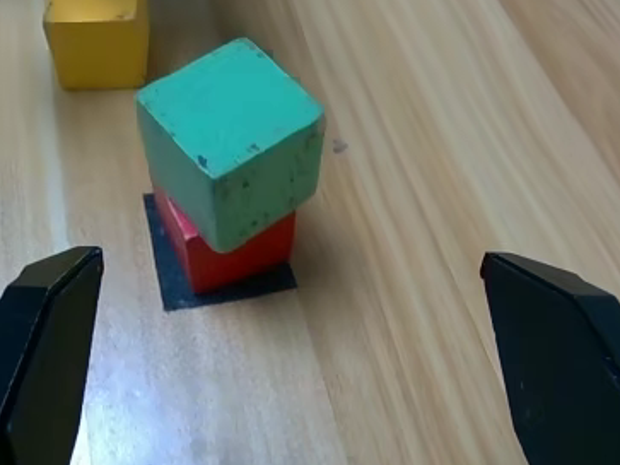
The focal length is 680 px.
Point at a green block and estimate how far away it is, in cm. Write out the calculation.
Location: (233, 129)
Edge pixels: (186, 66), (284, 216)
Span in the image = sqrt((284 - 186)^2 + (216 - 66)^2) = 179 px
Actual span: about 5.5 cm
Depth = focal length * actual span / span in the image = 680 * 5.5 / 179 = 20.9 cm
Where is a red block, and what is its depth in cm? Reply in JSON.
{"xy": [209, 270], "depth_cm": 24.1}
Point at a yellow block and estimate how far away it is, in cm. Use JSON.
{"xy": [96, 14], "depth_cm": 28.4}
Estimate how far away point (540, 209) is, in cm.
26.4
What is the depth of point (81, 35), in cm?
28.7
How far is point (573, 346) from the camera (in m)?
0.098
